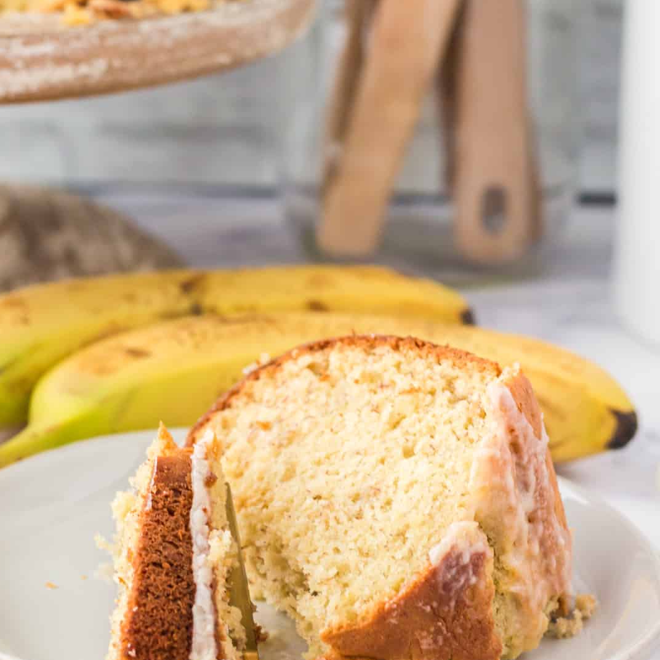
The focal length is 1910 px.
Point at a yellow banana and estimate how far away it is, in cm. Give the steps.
Pixel: (241, 340)
Endpoints: (37, 385), (618, 385)
Span in pixels = 618 - 37 = 581 px
Physical span ≈ 18.2 cm
Depth = focal length × physical span / span in pixels = 1910 × 18.2 / 581 = 59.8 cm
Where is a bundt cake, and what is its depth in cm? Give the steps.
Pixel: (396, 508)
Endpoints: (277, 359), (513, 658)
Span in pixels = √((513 - 277)² + (658 - 359)²) = 381 px
Physical span ≈ 9.5 cm
Depth = focal length × physical span / span in pixels = 1910 × 9.5 / 381 = 47.6 cm
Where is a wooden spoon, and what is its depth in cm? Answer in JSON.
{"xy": [493, 98], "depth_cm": 76.7}
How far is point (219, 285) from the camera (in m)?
0.679
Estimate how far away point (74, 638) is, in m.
0.481
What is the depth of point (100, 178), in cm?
95.8
